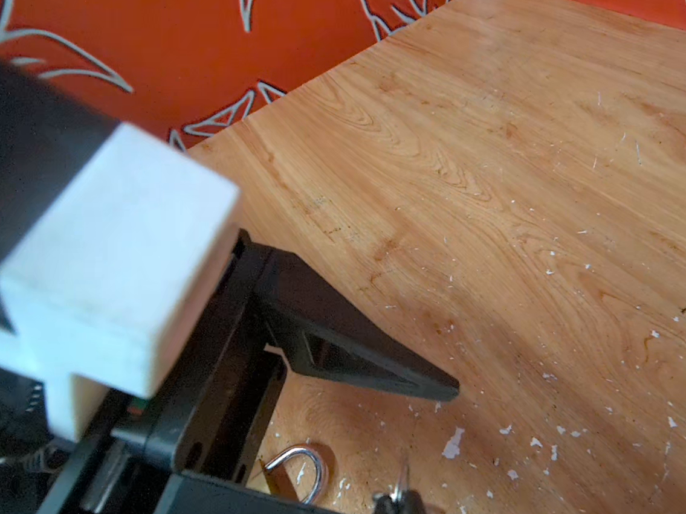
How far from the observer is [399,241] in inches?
14.22

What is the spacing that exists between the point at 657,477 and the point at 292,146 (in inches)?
17.77

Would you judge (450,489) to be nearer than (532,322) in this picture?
Yes

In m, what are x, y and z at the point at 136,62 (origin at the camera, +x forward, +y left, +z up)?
(0.548, 0.245, 0.219)

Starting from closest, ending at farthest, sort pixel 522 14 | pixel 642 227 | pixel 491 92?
pixel 642 227 → pixel 491 92 → pixel 522 14

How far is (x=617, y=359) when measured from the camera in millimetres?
240

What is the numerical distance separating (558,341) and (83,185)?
27.3 cm

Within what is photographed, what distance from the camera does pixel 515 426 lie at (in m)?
0.24

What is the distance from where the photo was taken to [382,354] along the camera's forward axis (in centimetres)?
14.1

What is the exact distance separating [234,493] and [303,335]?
5.5 centimetres

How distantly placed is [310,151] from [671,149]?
0.36 m

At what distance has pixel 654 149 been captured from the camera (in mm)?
336

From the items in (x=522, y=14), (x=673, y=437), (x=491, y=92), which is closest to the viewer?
(x=673, y=437)

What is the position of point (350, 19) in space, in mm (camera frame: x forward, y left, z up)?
(634, -17, 332)

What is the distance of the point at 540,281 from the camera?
0.29m

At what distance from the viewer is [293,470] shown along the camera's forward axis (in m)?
0.27

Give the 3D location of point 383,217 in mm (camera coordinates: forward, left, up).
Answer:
(386, -40, 35)

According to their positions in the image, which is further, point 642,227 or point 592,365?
point 642,227

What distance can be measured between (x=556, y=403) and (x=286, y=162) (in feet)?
1.21

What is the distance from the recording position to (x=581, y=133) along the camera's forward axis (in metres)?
0.38

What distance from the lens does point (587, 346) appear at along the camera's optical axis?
0.823 ft

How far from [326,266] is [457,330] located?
5.26 inches

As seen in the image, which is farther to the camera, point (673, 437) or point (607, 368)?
point (607, 368)
